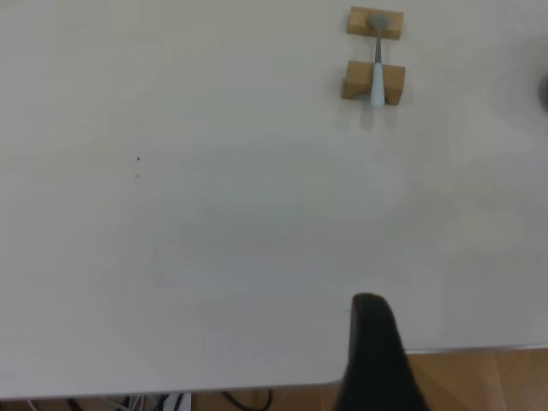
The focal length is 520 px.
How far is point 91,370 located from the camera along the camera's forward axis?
0.452 meters

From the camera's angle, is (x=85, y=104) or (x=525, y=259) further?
(x=85, y=104)

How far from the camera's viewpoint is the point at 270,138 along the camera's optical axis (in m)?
0.548

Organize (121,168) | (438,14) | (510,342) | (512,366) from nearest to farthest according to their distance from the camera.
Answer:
(510,342) < (121,168) < (438,14) < (512,366)

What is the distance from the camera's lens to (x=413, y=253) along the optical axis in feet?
1.616

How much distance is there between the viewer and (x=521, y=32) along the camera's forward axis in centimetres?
60.2

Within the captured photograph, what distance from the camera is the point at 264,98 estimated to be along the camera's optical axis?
0.570 metres

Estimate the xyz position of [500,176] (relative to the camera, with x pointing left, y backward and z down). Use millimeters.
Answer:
(-219, -525, -35)

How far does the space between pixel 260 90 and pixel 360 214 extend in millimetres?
180

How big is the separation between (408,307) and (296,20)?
0.356m

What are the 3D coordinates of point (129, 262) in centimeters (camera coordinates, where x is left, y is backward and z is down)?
(14.0, -49.2, 4.7)

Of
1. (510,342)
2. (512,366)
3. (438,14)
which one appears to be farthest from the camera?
(512,366)

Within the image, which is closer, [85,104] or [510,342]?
[510,342]

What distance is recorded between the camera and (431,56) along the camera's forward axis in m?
0.590

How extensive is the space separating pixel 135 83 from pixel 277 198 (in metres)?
0.211

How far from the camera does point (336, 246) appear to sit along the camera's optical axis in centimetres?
49.7

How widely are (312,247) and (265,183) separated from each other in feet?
0.273

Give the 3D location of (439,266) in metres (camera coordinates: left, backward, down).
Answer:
(-0.148, -0.487, 0.051)

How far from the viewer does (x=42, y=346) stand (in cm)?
46.0

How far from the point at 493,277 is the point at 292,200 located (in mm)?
199

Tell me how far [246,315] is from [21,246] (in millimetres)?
224

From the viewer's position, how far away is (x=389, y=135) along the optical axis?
1.798 ft

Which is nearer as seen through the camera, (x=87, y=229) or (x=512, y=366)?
(x=87, y=229)
